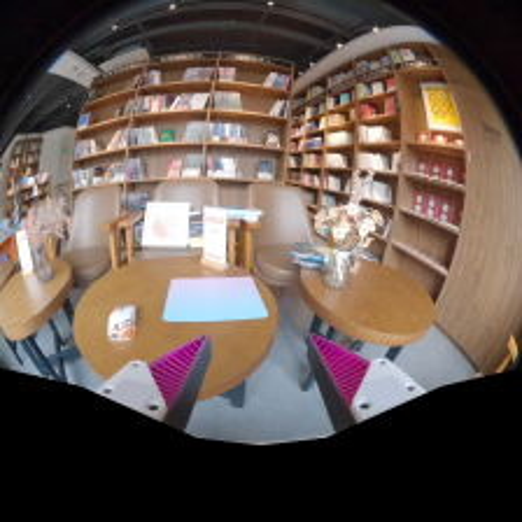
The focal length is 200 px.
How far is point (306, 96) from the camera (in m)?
3.017
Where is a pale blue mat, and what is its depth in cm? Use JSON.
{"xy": [215, 299], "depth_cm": 54.1}
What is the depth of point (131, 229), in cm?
93.8
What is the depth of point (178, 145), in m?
1.717
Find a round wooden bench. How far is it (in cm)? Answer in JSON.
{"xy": [106, 350], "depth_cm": 30.0}
